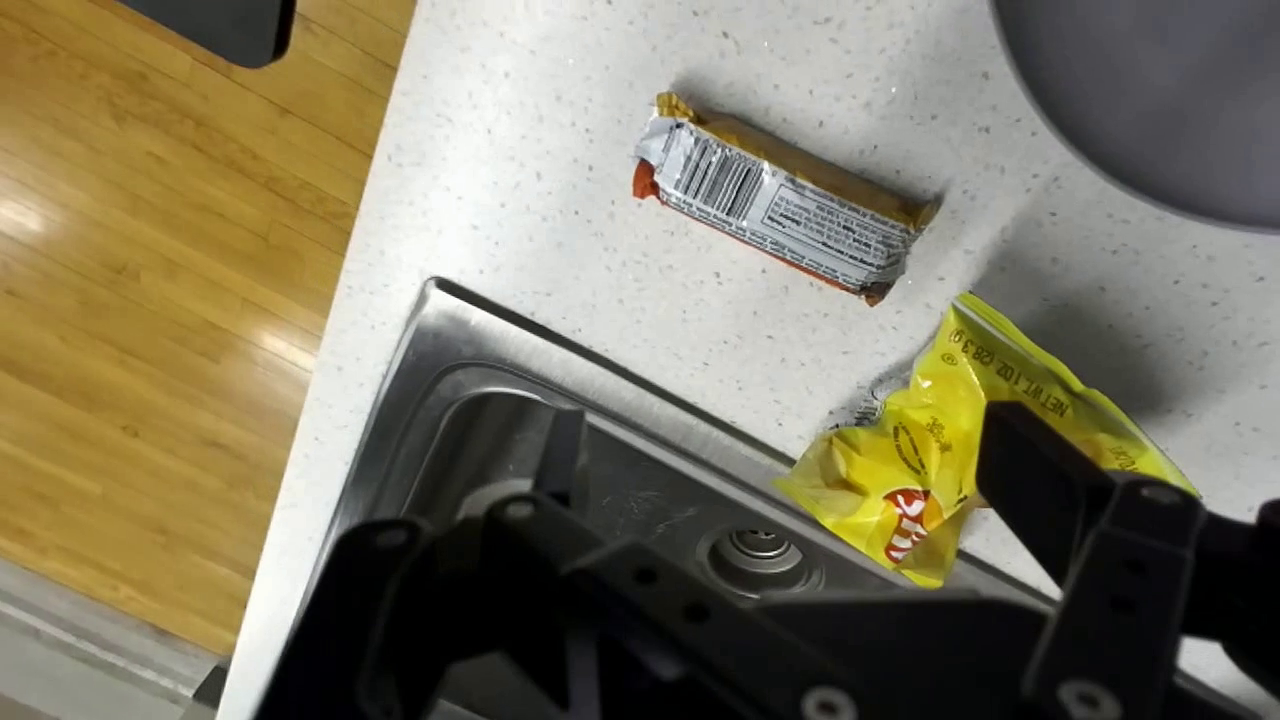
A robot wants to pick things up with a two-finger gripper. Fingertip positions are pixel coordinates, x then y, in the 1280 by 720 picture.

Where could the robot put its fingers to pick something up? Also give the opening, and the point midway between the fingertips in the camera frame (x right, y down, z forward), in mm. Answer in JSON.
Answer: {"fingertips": [[749, 255], [816, 127]], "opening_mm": 62, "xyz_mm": [56, -66, 307]}

